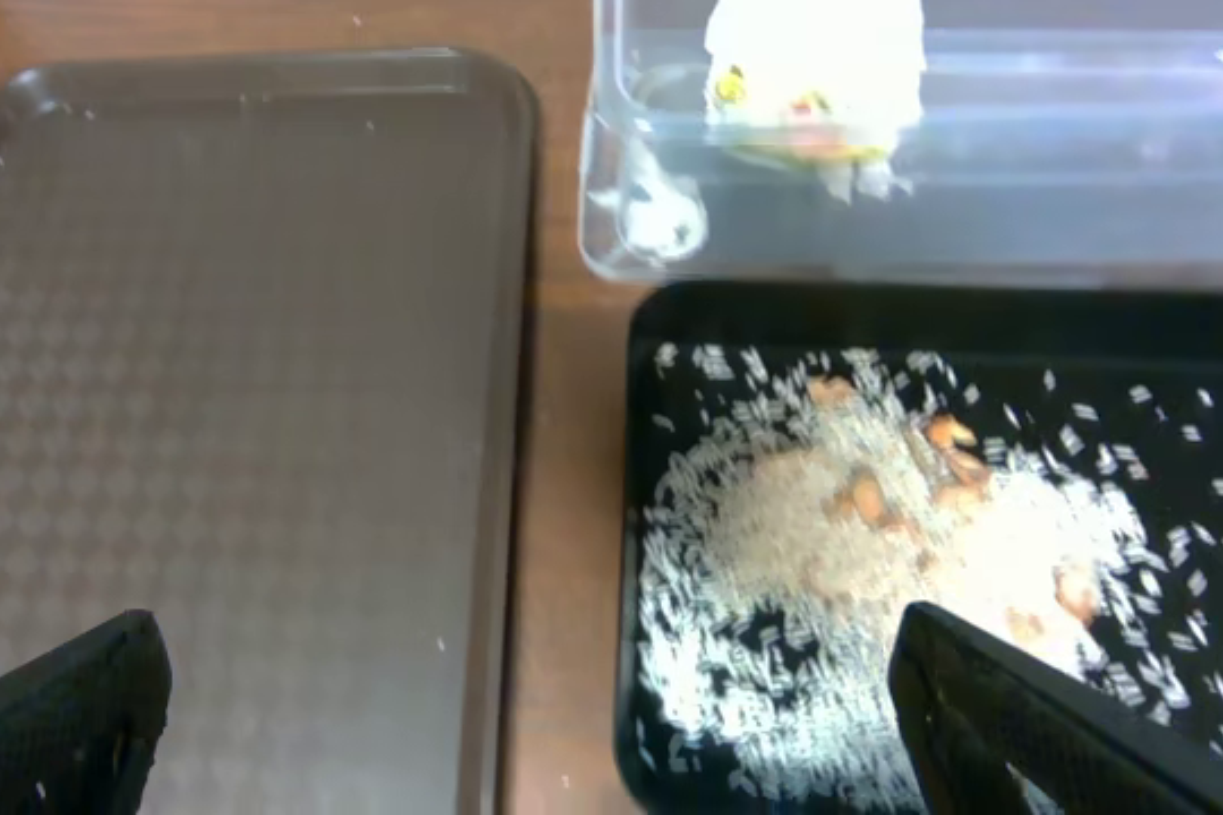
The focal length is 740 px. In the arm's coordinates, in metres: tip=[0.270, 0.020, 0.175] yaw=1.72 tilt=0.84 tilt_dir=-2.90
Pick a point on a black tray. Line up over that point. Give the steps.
Black tray: at (1117, 338)
Spot straight below the gripper: (568, 702)
Offset right in the picture ≈ 0.216 m
Offset up in the picture ≈ 0.131 m
Picture right, in the arm's axes = (cos(yaw), sin(yaw)) = (cos(1.72), sin(1.72)) = (-0.149, 0.989)
Picture up, in the arm's axes = (-sin(yaw), cos(yaw)) = (-0.989, -0.149)
Move = offset right × picture right + offset up × picture up = 0.216 × (-0.149, 0.989) + 0.131 × (-0.989, -0.149) = (-0.162, 0.194) m
Goal = tip + move = (0.270, 0.020) + (-0.162, 0.194) = (0.108, 0.214) m
Length of the move = √((-0.162)² + 0.194²) = 0.253 m
Lined up already (within 0.02 m)? 0.253 ≥ 0.02, so no
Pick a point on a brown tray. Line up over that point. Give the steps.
Brown tray: at (182, 422)
Spot straight below the gripper: (568, 702)
Offset right in the picture ≈ -0.164 m
Offset up in the picture ≈ 0.111 m
Picture right, in the arm's axes = (cos(yaw), sin(yaw)) = (cos(1.72), sin(1.72)) = (-0.149, 0.989)
Picture up, in the arm's axes = (-sin(yaw), cos(yaw)) = (-0.989, -0.149)
Move = offset right × picture right + offset up × picture up = -0.164 × (-0.149, 0.989) + 0.111 × (-0.989, -0.149) = (-0.085, -0.179) m
Goal = tip + move = (0.270, 0.020) + (-0.085, -0.179) = (0.185, -0.159) m
Length of the move = √((-0.085)² + (-0.179)²) = 0.198 m
Lined up already (within 0.02 m)? 0.198 ≥ 0.02, so no
